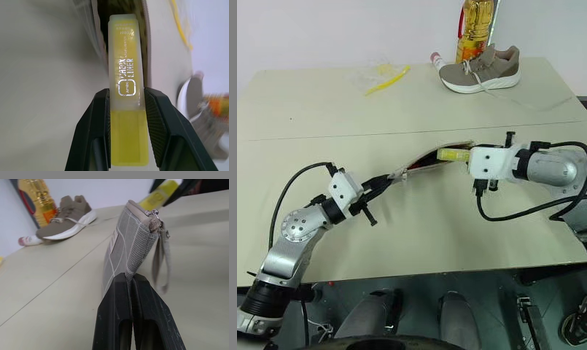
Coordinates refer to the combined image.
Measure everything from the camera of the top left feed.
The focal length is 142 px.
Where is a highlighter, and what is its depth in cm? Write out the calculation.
Location: (126, 71)
Opposite edges: (109, 91), (143, 90)
Size in pixels = √((143 − 109)² + (91 − 90)²) = 34 px
Physical size ≈ 2.3 cm
Depth = focal length × physical size ÷ size in pixels = 142 × 2.3 ÷ 34 = 9.6 cm
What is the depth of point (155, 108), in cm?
7.2
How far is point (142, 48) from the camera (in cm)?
12.4
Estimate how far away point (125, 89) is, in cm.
9.6
